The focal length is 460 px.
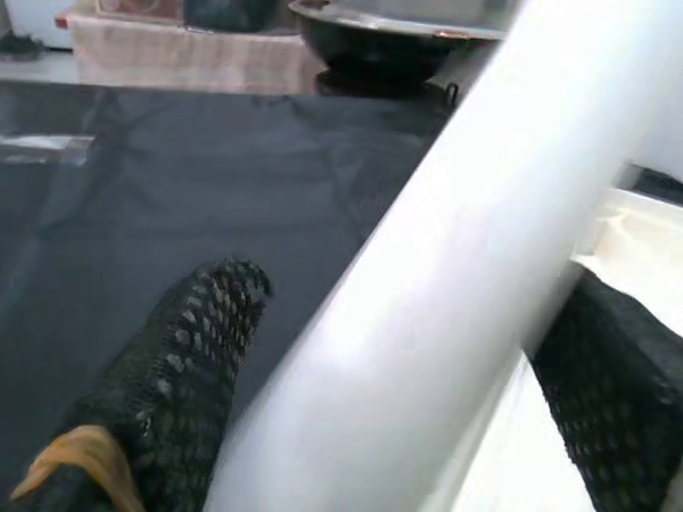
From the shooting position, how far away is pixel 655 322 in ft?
0.223

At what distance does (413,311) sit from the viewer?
0.078m

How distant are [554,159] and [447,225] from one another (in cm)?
2.1

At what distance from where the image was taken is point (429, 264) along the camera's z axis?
80 millimetres

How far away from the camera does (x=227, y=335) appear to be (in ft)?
0.268

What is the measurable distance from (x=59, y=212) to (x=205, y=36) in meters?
0.833

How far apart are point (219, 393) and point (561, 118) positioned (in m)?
0.074

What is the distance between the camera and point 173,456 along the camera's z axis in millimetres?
61

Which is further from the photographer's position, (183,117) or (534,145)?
(183,117)

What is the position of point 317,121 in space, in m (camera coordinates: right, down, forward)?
(-0.030, -0.173, 0.593)

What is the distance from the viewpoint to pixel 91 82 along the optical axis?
102.7cm

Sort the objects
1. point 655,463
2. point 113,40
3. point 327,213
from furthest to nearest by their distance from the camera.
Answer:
1. point 113,40
2. point 327,213
3. point 655,463

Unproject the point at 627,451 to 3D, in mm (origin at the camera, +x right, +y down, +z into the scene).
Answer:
(39, 27, 64)

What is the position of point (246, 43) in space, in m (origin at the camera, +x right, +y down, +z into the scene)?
(-0.218, -0.490, 1.066)

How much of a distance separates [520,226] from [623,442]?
0.113 feet

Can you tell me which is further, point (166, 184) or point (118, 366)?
point (166, 184)

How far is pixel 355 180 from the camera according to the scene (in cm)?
46.1

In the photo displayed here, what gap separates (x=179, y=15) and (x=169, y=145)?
72.0 cm

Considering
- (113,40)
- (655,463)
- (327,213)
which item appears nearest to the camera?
(655,463)

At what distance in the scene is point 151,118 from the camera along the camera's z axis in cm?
53.1

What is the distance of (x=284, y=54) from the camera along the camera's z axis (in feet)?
3.613

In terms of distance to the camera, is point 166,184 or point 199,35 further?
point 199,35

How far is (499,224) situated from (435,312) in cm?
1.8
